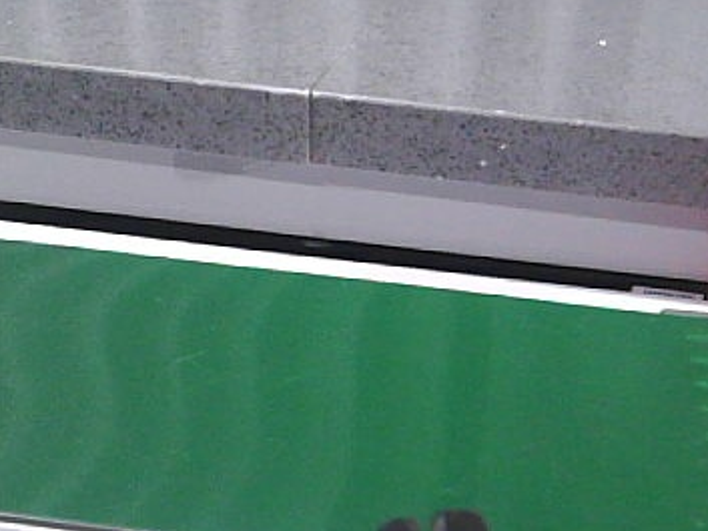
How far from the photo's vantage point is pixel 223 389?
0.318m

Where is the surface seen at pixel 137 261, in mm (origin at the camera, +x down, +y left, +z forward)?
(-1, 84, 393)

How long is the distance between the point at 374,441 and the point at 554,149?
242mm

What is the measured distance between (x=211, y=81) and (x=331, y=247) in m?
0.112

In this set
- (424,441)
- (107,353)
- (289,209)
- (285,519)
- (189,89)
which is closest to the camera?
(285,519)

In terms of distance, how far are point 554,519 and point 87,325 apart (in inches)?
7.02

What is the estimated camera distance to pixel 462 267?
55.1cm

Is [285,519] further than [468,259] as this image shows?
No

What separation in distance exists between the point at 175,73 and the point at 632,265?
0.262 meters

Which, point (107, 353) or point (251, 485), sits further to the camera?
point (107, 353)

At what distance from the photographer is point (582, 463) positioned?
11.33 inches

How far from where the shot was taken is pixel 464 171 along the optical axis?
1.659 ft

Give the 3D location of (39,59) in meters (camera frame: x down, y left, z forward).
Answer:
(-0.106, 0.162, 0.534)

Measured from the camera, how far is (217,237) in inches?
22.57

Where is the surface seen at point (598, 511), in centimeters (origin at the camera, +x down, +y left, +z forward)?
(6.9, -6.8, 26.9)

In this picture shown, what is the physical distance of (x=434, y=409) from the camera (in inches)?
12.26

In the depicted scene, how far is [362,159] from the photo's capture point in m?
0.515

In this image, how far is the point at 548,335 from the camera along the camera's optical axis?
1.155ft

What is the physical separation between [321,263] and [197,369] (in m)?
0.229

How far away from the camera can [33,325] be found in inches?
13.87

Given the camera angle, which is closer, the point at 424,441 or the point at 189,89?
the point at 424,441

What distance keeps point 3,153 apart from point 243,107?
0.495 feet

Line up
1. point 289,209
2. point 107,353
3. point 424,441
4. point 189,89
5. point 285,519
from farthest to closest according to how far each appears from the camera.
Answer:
point 289,209 > point 189,89 > point 107,353 > point 424,441 > point 285,519
